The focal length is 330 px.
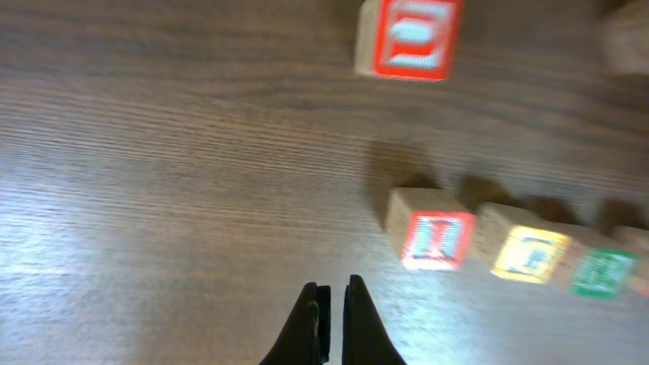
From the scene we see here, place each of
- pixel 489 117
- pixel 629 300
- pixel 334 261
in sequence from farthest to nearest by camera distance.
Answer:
pixel 629 300, pixel 334 261, pixel 489 117

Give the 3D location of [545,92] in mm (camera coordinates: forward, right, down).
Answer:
(166, 112, -46)

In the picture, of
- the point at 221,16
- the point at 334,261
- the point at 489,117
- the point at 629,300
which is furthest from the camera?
the point at 629,300

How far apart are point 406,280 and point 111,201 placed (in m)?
0.166

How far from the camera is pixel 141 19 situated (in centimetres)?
13.5

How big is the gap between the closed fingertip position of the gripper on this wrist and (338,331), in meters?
0.127

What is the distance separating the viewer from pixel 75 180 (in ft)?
0.510

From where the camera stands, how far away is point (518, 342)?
228mm

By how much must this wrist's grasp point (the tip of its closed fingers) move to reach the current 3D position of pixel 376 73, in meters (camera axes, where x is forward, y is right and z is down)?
(0.029, 0.020, -0.075)

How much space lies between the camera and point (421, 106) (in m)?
0.161

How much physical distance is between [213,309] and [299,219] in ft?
0.249

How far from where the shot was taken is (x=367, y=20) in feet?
0.436

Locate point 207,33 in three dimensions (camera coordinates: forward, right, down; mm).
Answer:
(140, -50, -64)

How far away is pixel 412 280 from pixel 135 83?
0.179 m

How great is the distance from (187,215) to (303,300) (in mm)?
110

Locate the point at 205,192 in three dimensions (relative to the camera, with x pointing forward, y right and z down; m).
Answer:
(0.164, -0.060, 0.005)

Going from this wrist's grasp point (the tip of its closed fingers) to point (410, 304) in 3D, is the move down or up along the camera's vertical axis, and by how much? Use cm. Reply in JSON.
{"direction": "down", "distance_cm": 4.2}

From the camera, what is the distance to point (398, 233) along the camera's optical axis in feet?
0.548

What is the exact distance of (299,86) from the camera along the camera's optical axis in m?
0.152

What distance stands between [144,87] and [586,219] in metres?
0.252

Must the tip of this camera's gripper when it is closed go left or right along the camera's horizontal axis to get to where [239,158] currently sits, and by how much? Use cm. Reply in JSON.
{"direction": "left", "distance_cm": 4.1}

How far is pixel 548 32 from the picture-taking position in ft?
0.509

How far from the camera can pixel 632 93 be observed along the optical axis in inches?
6.73

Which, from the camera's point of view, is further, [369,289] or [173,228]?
[369,289]

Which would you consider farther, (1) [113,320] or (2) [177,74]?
(1) [113,320]

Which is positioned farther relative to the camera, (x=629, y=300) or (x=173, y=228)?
(x=629, y=300)

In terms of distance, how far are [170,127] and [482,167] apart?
6.25 inches
